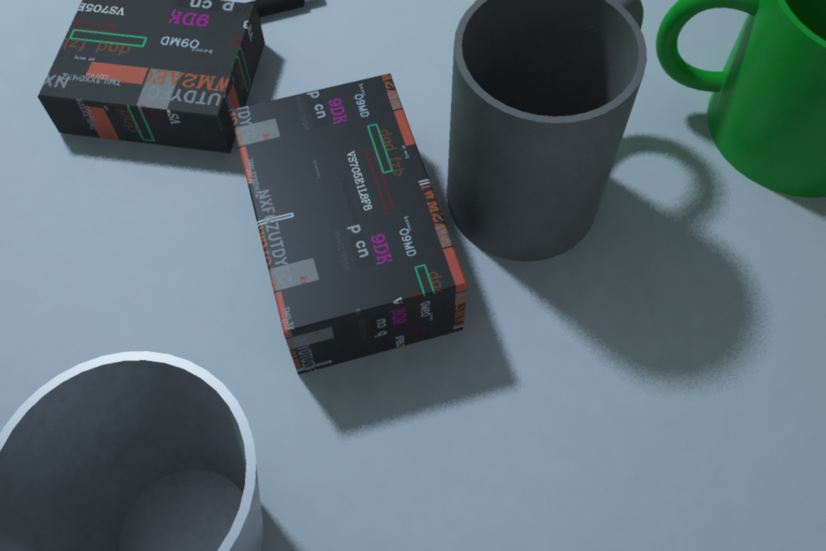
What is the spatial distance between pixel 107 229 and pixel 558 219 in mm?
212

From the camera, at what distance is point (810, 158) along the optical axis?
38.2 cm

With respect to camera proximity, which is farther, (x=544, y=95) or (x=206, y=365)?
(x=544, y=95)

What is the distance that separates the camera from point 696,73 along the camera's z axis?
0.409m

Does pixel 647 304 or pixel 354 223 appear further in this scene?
pixel 647 304

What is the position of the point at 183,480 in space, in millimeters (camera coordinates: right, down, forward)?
(-92, 83, 340)

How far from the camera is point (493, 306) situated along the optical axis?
1.248 ft

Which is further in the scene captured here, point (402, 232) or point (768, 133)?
point (768, 133)

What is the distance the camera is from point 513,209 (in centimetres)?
35.5

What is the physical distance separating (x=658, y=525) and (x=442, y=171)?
0.621 ft

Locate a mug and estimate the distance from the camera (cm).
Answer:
(532, 159), 32.3 cm

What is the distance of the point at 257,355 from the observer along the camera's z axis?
0.370 meters

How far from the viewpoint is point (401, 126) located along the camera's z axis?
0.373m

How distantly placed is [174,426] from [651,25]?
32.6cm

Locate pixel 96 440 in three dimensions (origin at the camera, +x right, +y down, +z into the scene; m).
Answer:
(-0.112, 0.058, 0.300)

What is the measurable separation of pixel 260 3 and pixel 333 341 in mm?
213

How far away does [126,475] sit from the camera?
1.065 ft

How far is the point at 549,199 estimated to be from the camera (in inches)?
13.62
